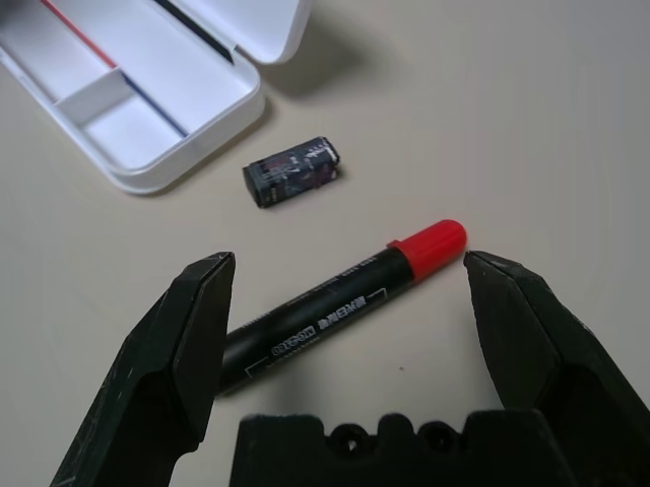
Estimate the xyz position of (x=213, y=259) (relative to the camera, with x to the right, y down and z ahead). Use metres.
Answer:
(-0.030, 0.005, 0.114)

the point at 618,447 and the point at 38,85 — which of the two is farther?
the point at 38,85

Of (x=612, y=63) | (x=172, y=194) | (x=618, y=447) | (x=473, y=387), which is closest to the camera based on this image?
(x=618, y=447)

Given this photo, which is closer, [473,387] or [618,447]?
[618,447]

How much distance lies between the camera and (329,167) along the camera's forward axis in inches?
7.38

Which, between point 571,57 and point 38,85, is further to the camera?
point 571,57

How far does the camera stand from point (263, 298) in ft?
0.551

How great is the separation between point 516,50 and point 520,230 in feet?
0.397

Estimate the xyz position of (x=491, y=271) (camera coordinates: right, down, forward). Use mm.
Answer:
(45, 7, 105)

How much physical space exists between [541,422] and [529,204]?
0.502 feet

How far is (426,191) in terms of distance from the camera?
0.630 feet

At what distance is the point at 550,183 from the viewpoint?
0.195 m

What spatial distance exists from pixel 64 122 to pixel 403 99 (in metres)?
0.170

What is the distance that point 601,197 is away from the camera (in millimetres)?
192

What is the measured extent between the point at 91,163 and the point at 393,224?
146 millimetres

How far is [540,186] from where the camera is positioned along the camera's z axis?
194mm

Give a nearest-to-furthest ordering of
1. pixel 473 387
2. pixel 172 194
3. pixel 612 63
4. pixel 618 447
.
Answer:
pixel 618 447, pixel 473 387, pixel 172 194, pixel 612 63

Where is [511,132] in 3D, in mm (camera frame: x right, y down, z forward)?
(100, -58, 207)

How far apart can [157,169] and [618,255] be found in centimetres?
21.1

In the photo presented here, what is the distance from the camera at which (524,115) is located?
0.212 metres

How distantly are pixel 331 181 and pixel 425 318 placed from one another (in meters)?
0.078

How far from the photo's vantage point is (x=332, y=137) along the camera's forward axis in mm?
206

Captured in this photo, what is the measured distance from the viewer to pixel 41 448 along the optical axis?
138 mm
